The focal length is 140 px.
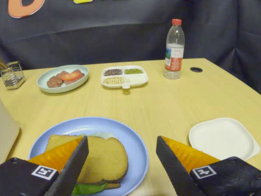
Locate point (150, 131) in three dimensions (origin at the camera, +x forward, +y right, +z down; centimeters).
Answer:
(28.4, 4.0, 8.0)

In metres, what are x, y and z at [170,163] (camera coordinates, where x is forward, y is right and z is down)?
(0.103, 0.033, 0.064)

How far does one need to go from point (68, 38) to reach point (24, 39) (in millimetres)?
309

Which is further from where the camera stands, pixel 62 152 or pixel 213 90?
pixel 213 90

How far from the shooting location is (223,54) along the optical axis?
77.9cm

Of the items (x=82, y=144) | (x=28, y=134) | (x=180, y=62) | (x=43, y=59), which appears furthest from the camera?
(x=43, y=59)

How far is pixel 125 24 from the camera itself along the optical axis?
0.65 m

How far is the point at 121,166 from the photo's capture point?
16.7 cm

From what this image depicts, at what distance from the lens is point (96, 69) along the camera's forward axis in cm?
60.7

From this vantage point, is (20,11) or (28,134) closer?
(28,134)

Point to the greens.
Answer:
(88,188)

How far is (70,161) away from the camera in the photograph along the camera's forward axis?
0.314 feet

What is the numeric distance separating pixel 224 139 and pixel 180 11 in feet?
2.55

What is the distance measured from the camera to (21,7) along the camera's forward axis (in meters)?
0.46

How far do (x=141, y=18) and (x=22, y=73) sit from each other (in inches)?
26.87

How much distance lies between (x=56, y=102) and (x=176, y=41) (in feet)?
1.41

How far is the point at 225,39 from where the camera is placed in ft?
2.33

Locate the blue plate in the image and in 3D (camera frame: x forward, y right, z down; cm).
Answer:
[137,144], at (22.6, 1.1, 9.1)

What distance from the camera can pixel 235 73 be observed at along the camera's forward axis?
79.9 centimetres
